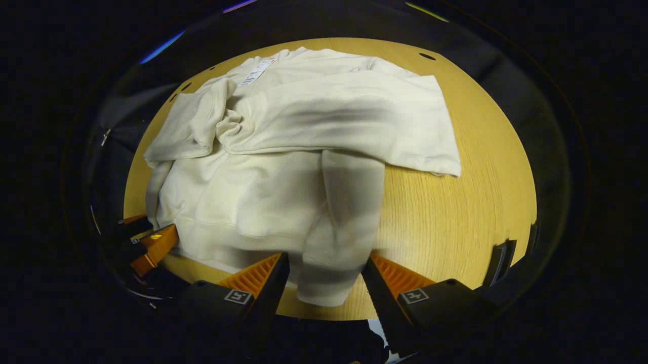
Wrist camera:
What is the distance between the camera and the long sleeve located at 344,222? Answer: The depth is 13.0 cm.
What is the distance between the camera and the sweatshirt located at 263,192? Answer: The depth is 15.2 cm.
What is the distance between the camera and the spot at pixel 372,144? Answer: The depth is 14.4 cm.
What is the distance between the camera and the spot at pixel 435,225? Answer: The depth is 13.8 cm.
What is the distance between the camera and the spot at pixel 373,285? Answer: The depth is 9.7 cm.
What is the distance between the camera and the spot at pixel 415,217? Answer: The depth is 14.3 cm.
